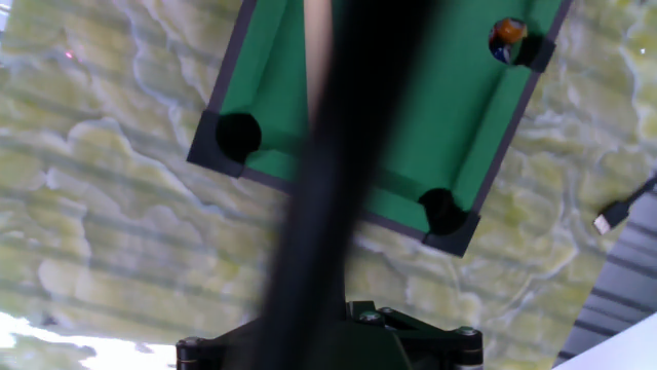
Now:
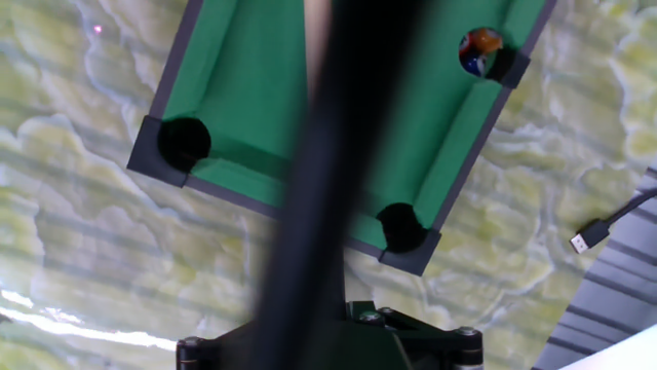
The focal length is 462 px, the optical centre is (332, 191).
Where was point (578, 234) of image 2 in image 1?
[600, 215]
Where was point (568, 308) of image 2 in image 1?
[592, 291]
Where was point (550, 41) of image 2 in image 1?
[565, 32]
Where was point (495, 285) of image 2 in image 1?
[523, 269]
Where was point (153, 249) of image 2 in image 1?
[198, 246]
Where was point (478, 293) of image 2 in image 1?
[508, 278]
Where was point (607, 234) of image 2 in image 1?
[626, 215]
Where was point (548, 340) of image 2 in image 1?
[575, 323]
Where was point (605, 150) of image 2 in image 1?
[620, 134]
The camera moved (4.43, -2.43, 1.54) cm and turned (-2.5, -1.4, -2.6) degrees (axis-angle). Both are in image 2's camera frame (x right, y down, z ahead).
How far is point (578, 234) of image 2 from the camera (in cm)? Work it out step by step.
Match in image 1: (600, 215)
Lens distortion: small
With the camera's turn undone = (600, 215) rotated by (2.5, 1.4, 2.6) degrees = (614, 208)
Shift in x = 614 - 578 = 36 px
Pixels from centre = 614 - 332 = 282 px
Depth = (focal length * move right - pixels from centre * move ahead) / shift = (462 * 4.43 - 282 * 1.54) / 36 = (2046.66 - 434.28) / 36 = 1612.38 / 36 = 44.8 cm
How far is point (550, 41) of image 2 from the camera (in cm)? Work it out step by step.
Match in image 1: (565, 32)
Lens distortion: small
With the camera's turn undone = (565, 32) rotated by (2.5, 1.4, 2.6) degrees = (591, 18)
Shift in x = 591 - 550 = 41 px
Pixels from centre = 591 - 332 = 259 px
Depth = (focal length * move right - pixels from centre * move ahead) / shift = (462 * 4.43 - 259 * 1.54) / 41 = (2046.66 - 398.86) / 41 = 1647.8 / 41 = 40.2 cm
